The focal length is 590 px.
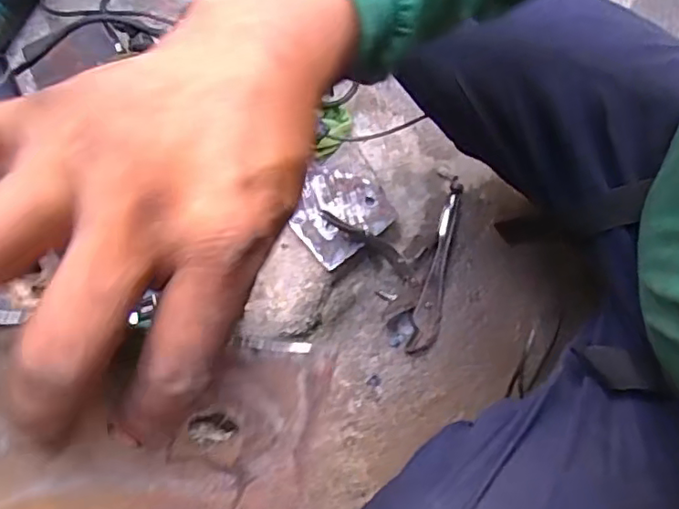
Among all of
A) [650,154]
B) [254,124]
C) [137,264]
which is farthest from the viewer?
[650,154]

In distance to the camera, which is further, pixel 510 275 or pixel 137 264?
pixel 510 275

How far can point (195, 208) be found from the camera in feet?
0.51

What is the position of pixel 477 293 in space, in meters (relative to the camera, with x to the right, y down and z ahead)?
(0.178, 0.050, 0.755)

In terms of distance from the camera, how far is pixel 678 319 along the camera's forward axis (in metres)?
0.33

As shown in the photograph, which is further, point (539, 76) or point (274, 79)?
point (539, 76)

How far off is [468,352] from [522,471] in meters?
0.36

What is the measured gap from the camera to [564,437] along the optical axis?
0.40 m

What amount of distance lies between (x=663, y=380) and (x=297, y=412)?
0.34 m

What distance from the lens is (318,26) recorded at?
0.22m

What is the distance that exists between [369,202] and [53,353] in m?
0.61

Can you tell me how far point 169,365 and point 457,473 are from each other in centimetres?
27.7

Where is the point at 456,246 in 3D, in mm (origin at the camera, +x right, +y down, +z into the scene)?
(152, -10, 762)

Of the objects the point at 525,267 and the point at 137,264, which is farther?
the point at 525,267

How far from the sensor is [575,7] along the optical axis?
503 mm

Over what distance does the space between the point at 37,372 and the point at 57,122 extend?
0.07 metres

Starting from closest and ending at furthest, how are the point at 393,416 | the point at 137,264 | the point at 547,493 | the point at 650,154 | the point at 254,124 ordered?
1. the point at 137,264
2. the point at 254,124
3. the point at 547,493
4. the point at 650,154
5. the point at 393,416

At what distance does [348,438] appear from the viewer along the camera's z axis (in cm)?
72.5

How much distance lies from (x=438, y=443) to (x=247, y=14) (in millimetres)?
331

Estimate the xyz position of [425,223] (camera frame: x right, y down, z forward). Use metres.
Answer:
(0.113, -0.040, 0.771)

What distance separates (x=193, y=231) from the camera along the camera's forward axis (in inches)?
6.15

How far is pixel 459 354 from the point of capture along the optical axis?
0.74 meters

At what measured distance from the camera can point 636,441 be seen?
40.2 cm
